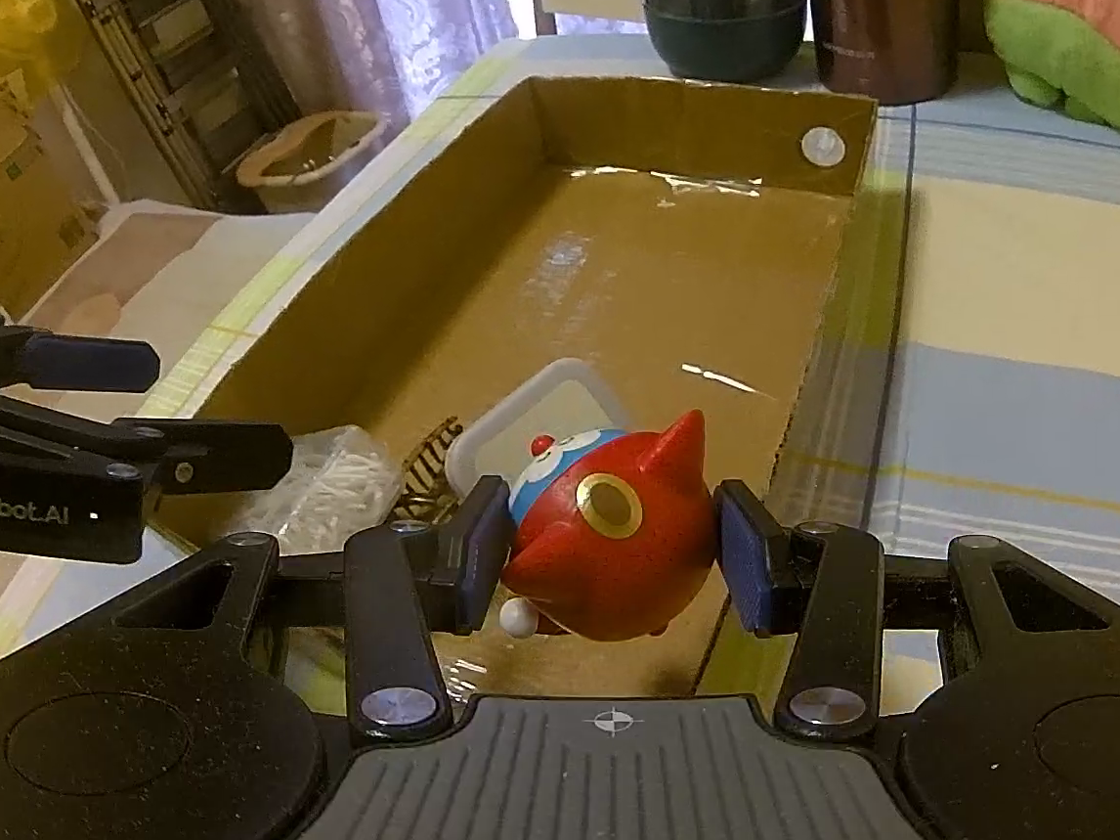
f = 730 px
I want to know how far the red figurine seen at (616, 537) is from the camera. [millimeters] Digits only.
117
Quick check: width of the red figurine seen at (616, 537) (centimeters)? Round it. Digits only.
3
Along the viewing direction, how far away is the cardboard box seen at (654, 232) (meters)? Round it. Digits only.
0.40
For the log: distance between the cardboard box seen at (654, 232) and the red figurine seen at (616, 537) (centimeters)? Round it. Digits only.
29
